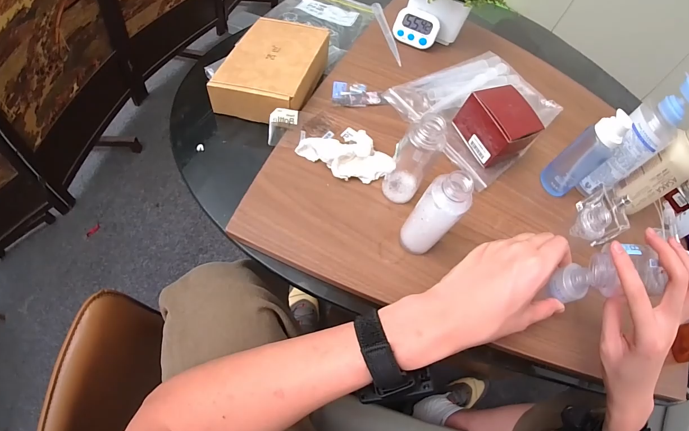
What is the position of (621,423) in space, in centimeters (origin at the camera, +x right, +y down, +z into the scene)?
(26.5, 20.4, 20.8)

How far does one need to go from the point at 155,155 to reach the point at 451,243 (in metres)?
1.107

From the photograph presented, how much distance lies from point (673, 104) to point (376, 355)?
1.453 ft

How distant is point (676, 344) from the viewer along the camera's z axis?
32.6 centimetres

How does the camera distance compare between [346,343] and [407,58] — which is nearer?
[346,343]

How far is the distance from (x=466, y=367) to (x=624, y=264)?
755 millimetres

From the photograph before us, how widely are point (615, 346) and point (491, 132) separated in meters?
0.309

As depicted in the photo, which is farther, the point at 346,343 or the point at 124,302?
the point at 124,302

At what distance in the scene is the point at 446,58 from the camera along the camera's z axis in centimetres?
51.5

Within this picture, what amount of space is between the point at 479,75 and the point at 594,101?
38.6cm

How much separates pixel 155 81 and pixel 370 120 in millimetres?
1236

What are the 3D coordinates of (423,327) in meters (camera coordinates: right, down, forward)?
(0.060, 0.087, 0.252)

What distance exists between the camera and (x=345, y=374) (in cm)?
24.4

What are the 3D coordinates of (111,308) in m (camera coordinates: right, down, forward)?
(-0.271, 0.100, 0.319)

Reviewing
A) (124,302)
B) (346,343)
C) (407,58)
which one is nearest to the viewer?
(346,343)

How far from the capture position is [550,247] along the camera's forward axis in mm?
260

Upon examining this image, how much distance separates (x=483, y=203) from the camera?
0.395 metres

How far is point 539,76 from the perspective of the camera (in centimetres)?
57.1

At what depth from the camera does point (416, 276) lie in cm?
34.4

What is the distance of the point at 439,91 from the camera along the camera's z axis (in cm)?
44.5

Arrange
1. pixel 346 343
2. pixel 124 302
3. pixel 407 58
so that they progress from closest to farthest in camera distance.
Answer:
pixel 346 343
pixel 124 302
pixel 407 58

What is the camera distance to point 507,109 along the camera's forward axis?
0.374 metres
